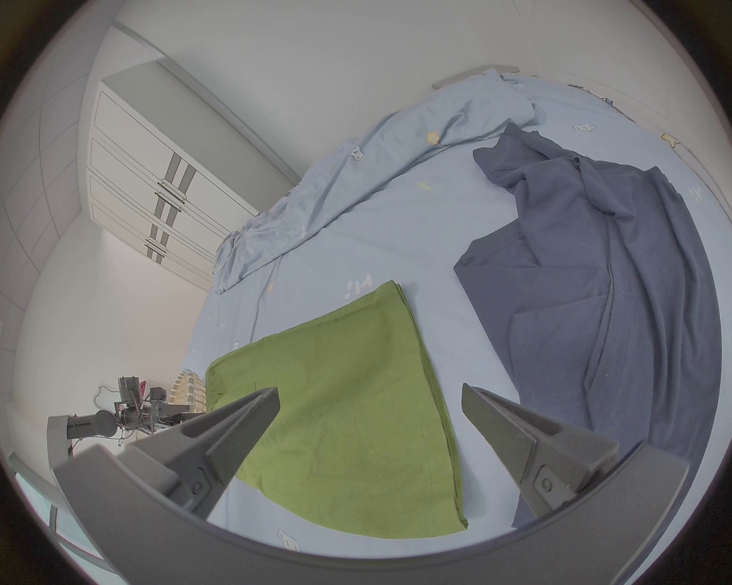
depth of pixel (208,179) It's roughly 85.2cm from the lens.
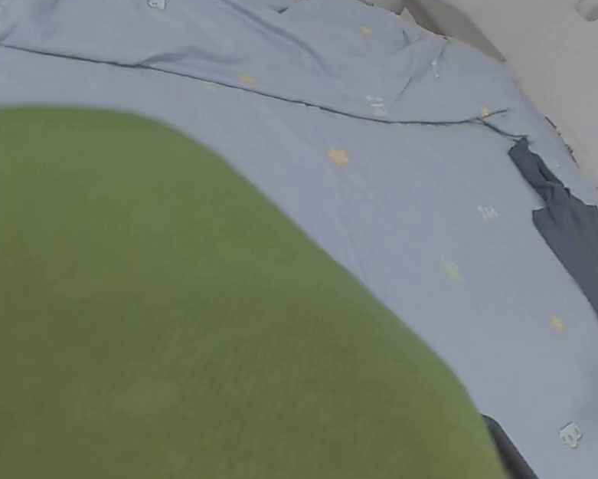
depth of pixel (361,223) It's roughly 53.1cm from the lens.
